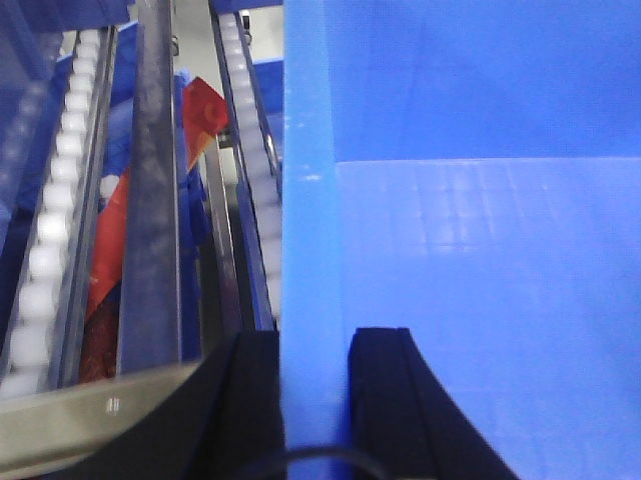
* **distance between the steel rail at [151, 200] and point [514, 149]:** 273 millimetres
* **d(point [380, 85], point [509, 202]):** 115 millimetres
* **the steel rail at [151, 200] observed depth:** 400 millimetres
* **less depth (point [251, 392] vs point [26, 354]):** point [251, 392]
